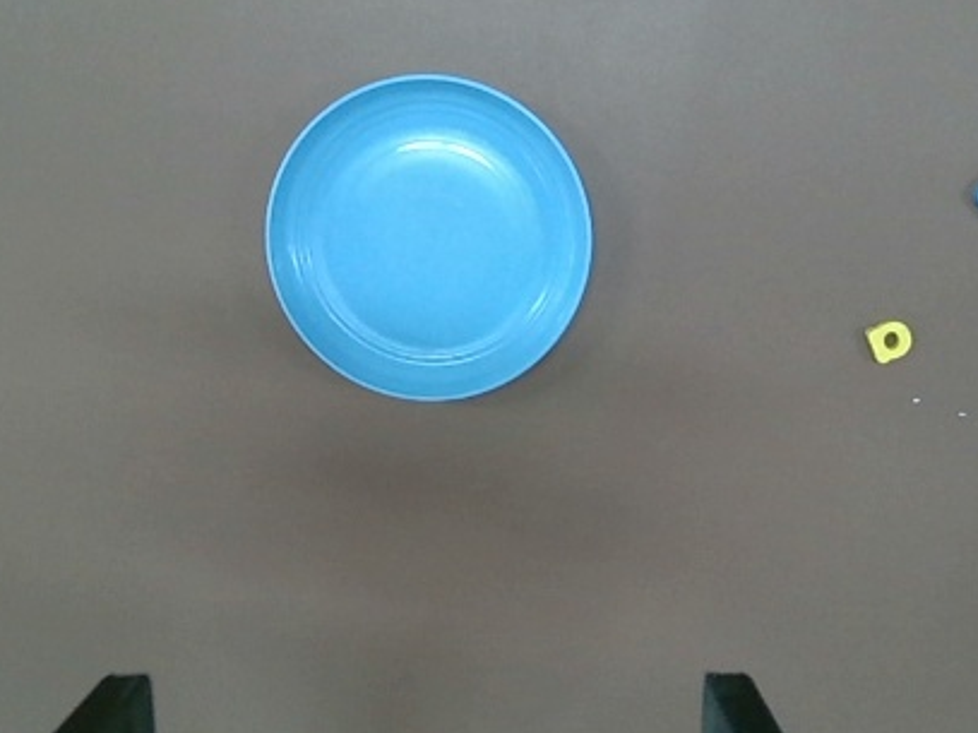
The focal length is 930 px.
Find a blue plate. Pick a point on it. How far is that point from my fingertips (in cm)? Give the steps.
Where the fingertips would meet: pixel (431, 694), depth ≈ 16.4 cm
Blue plate: pixel (428, 236), depth ≈ 57.9 cm
Forward = object depth - fingertip depth = 57.9 - 16.4 = 41.5 cm
Right of the fingertips ≈ -2.8 cm
Down from the fingertips ≈ -12.8 cm
Distance = sqrt(forward^2 + right^2 + down^2) = sqrt(41.5^2 + (-2.8)^2 + (-12.8)^2) = 43.5 cm
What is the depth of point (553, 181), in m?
0.56
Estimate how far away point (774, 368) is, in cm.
60.2
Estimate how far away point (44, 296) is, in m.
0.60
